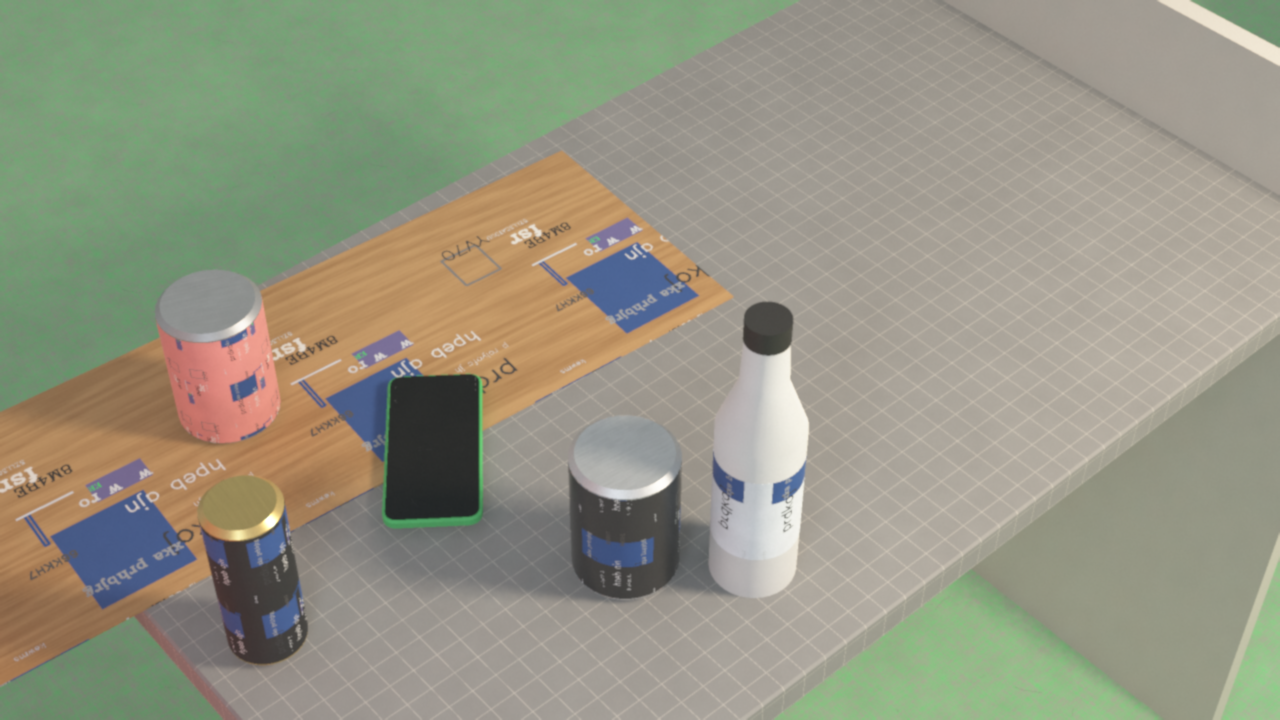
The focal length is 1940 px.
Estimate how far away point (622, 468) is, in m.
1.25
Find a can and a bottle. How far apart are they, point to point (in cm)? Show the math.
Can: pixel (625, 506), depth ≈ 123.7 cm
Bottle: pixel (759, 463), depth ≈ 121.6 cm
Gap across the image ≈ 8.9 cm
Depth gap = 123.7 - 121.6 = 2.1 cm
Straight-line distance = sqrt(gap across the image^2 + depth gap^2) = sqrt(8.9^2 + 2.1^2) = 9.1 cm
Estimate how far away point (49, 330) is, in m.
2.50
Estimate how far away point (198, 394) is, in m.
1.37
